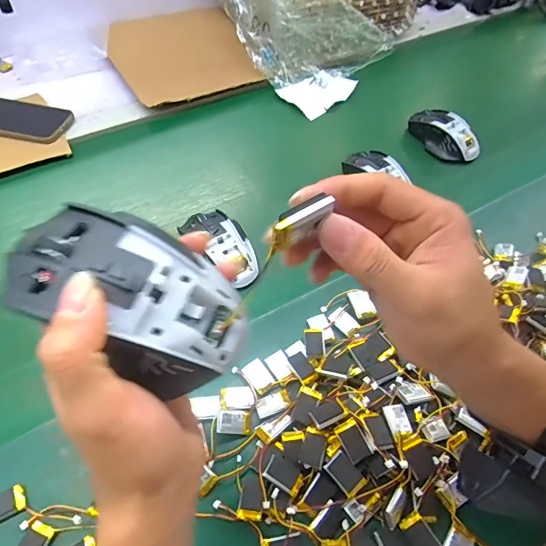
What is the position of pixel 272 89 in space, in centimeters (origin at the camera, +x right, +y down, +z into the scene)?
(0.0, -31.6, 71.5)

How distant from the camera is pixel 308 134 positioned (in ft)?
2.312

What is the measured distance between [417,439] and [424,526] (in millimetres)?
65

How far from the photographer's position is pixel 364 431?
1.144 feet

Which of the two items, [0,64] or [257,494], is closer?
[257,494]

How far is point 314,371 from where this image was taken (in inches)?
15.67

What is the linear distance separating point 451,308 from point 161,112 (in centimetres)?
60.7

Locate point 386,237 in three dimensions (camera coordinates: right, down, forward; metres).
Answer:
(0.061, -0.019, 0.223)

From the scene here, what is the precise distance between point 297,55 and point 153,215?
422 mm

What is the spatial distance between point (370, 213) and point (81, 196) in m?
0.495

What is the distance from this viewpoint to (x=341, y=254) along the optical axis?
19.7cm

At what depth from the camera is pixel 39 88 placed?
707 millimetres

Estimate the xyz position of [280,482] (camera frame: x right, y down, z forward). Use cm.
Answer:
(0.6, 17.4, 34.5)

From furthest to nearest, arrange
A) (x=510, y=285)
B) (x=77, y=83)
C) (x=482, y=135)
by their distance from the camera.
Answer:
(x=482, y=135), (x=77, y=83), (x=510, y=285)

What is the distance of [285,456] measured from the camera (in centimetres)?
35.8

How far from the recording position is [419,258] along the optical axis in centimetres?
21.0

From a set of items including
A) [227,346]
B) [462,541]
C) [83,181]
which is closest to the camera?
[227,346]

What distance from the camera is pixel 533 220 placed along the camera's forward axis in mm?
550

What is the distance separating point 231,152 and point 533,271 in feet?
1.545

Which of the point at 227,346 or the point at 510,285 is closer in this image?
the point at 227,346

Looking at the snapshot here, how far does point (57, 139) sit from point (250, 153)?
294 millimetres

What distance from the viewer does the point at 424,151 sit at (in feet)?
2.191
